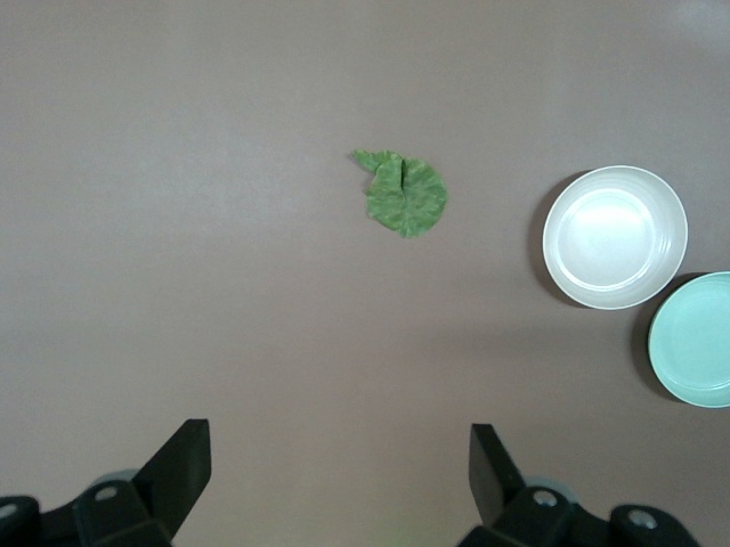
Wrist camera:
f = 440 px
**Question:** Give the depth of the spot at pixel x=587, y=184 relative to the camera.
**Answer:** The distance from the camera to the spot at pixel x=587, y=184 comes out to 60.5 centimeters.

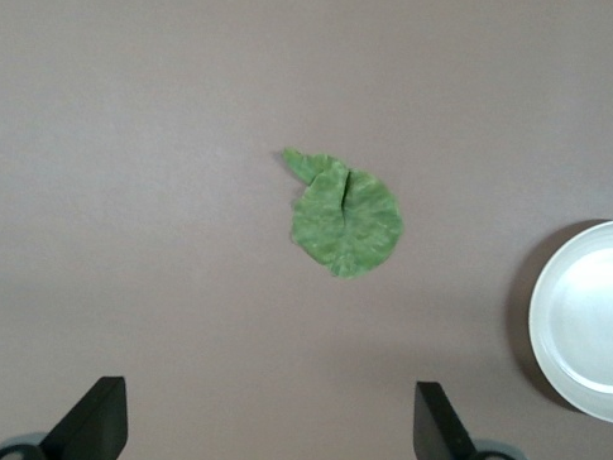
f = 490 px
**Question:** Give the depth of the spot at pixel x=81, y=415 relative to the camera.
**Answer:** The distance from the camera to the spot at pixel x=81, y=415 comes out to 12.5 centimeters.

